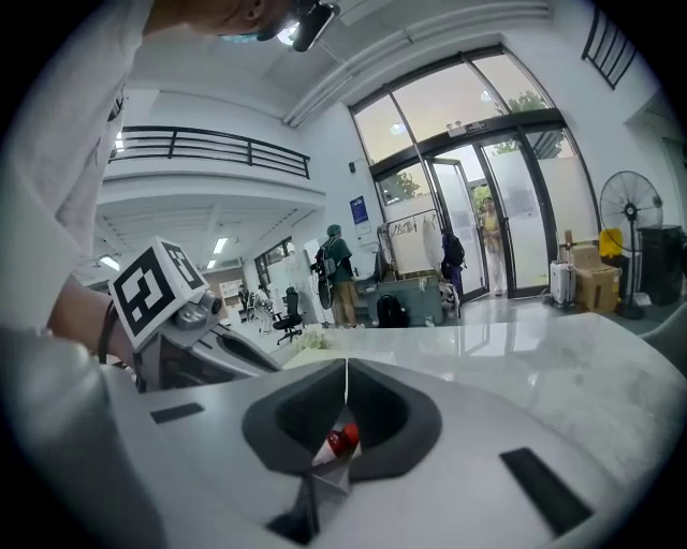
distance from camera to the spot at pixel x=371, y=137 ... 2.52 m
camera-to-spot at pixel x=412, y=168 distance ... 2.30 m
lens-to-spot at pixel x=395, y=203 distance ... 2.62 m
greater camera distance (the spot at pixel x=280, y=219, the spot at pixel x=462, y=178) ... the spot at pixel x=280, y=219
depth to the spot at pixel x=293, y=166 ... 2.88 m
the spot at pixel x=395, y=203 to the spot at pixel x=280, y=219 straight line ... 2.93 m
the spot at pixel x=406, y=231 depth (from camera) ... 2.38 m
